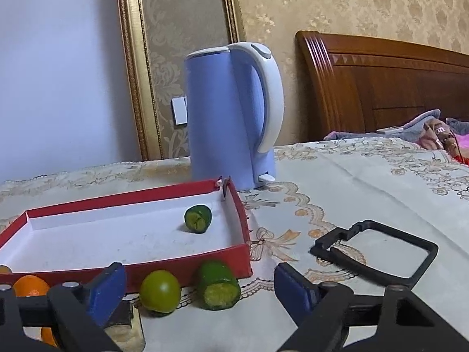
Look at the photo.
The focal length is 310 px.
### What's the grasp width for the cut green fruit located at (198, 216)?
~3.2 cm

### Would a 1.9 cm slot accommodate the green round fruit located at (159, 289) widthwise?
no

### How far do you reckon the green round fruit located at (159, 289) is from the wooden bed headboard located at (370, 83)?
~120.4 cm

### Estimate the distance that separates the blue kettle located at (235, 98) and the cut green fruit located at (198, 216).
~20.4 cm

